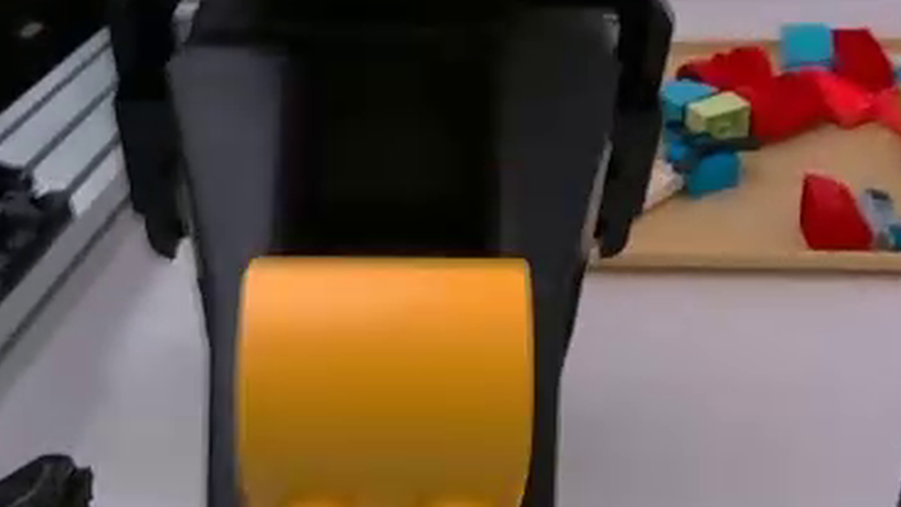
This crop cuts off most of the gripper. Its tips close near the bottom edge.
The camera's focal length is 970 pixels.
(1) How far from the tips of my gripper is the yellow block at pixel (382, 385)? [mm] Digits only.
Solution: 19
